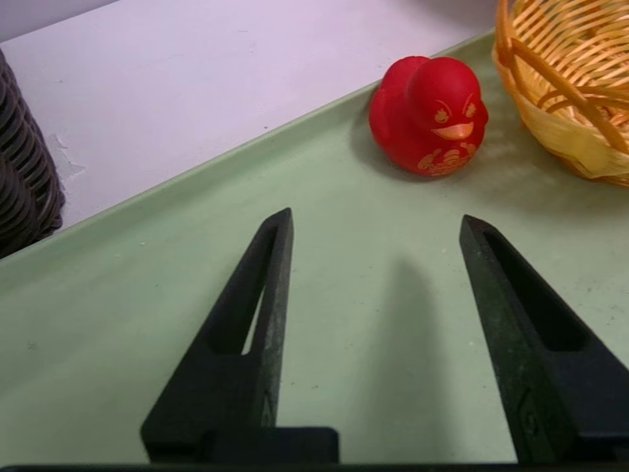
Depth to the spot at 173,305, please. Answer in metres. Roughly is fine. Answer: about 0.15 metres
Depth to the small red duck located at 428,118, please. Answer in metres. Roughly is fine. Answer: about 0.14 metres
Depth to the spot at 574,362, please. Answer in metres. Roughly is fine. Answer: about 0.08 metres
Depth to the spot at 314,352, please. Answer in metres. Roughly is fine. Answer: about 0.14 metres
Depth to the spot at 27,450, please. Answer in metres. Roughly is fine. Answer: about 0.13 metres
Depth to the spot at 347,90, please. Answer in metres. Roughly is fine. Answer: about 0.20 metres
